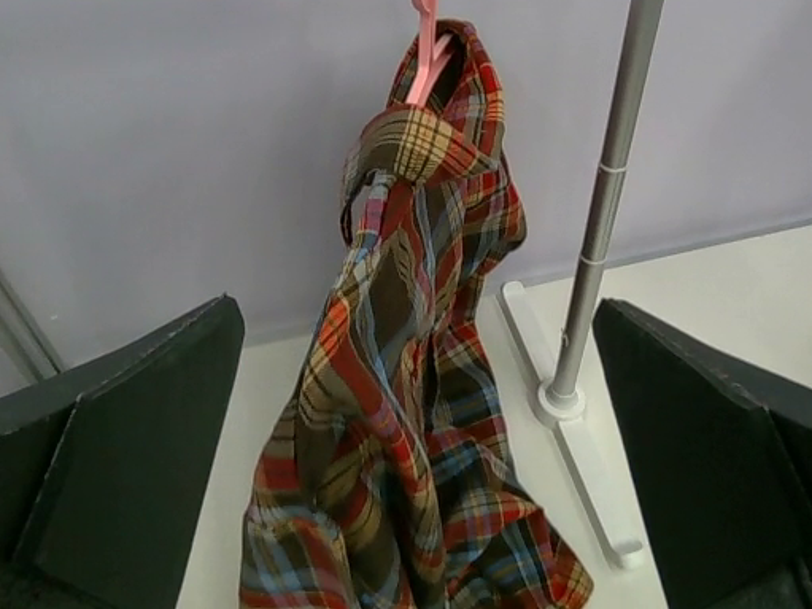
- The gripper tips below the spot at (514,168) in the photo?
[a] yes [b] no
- [a] yes
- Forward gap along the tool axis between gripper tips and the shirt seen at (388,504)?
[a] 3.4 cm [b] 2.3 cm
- [a] 3.4 cm
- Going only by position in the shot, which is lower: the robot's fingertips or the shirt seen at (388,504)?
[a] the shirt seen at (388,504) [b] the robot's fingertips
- [a] the shirt seen at (388,504)
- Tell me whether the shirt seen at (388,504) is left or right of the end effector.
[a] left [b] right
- [a] left
